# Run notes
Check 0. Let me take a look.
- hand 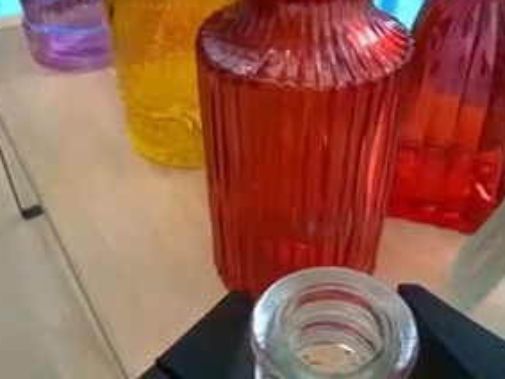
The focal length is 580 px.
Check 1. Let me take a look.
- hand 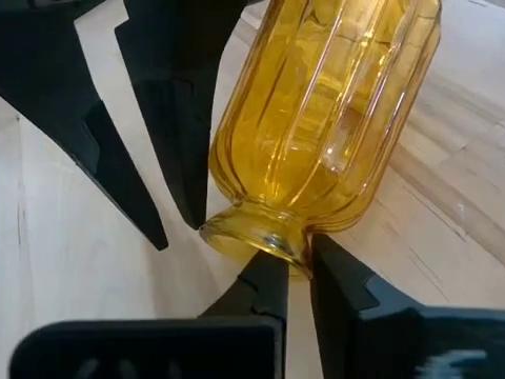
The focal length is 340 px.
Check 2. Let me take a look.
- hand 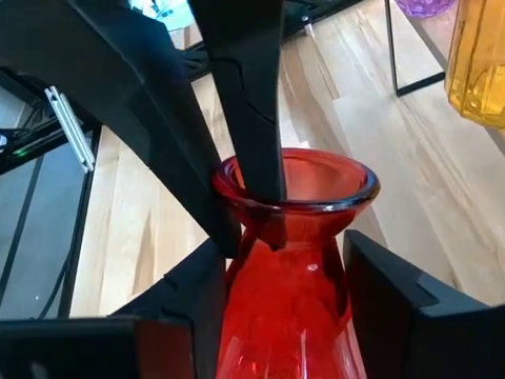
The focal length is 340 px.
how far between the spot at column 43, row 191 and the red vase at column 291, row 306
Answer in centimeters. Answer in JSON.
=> {"answer_cm": 251.3}
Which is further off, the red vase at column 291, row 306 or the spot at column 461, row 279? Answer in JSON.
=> {"answer": "spot at column 461, row 279"}
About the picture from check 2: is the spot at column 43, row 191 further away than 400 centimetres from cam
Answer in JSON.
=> {"answer": false}
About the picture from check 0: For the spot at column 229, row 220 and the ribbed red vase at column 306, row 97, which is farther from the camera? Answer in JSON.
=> {"answer": "spot at column 229, row 220"}
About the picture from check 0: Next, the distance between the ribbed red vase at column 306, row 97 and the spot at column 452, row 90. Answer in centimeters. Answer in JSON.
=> {"answer_cm": 7.5}
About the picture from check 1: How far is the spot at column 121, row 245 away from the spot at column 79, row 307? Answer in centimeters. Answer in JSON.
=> {"answer_cm": 3.4}
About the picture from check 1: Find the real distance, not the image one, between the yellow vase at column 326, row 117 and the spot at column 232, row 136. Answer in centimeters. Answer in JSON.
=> {"answer_cm": 3.1}
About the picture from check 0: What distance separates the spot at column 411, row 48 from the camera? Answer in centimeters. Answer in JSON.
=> {"answer_cm": 15.6}
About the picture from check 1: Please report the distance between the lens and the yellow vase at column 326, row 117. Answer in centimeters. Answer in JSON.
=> {"answer_cm": 10.5}
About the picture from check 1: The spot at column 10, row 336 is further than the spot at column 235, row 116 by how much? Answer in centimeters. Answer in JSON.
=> {"answer_cm": 5.9}
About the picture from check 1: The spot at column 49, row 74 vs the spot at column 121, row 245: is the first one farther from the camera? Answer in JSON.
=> {"answer": false}
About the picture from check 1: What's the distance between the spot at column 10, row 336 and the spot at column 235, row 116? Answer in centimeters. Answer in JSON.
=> {"answer_cm": 16.1}
